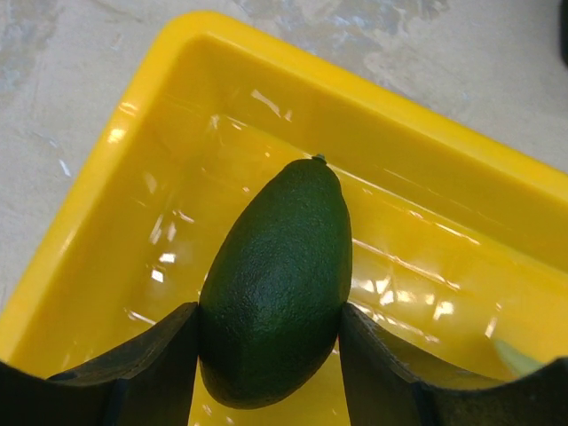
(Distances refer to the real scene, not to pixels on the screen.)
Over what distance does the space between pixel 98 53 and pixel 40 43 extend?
0.103ft

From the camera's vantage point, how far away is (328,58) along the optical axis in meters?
0.211

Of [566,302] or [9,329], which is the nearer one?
[9,329]

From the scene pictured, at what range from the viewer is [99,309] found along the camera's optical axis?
16.5 centimetres

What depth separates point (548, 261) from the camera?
0.619 feet

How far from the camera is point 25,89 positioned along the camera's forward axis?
0.643ft

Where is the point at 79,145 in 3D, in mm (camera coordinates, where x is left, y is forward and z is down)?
(104, 193, -35)

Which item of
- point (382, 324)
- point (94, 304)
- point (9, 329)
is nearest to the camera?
point (9, 329)

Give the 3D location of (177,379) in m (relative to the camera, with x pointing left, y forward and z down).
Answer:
(0.028, 0.100, 0.044)

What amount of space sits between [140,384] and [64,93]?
0.588ft

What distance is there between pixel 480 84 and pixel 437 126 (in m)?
0.099

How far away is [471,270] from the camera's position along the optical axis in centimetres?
19.3

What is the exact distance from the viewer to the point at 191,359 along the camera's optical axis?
0.382ft

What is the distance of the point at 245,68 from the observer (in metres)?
0.150

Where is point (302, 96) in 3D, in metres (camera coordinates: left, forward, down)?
(-0.007, 0.151, -0.046)

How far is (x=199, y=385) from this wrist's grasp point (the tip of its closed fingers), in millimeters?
62

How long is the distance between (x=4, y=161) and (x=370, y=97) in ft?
0.589

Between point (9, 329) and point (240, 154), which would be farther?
point (240, 154)

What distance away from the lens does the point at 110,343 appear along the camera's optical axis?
0.176 metres

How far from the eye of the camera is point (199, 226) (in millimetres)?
187

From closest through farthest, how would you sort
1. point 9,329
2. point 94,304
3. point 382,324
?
point 9,329 → point 94,304 → point 382,324

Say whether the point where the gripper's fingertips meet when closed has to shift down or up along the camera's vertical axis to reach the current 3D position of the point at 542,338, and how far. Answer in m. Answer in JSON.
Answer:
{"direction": "down", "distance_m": 0.024}

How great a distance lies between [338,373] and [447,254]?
3.13 inches

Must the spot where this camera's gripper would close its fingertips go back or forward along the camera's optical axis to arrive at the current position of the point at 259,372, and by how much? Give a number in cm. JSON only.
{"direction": "back", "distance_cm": 2.6}

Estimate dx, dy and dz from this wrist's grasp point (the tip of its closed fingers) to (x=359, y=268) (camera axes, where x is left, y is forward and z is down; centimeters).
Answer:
(-4.3, 4.4, -1.1)

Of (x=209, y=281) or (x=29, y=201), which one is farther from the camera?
(x=29, y=201)
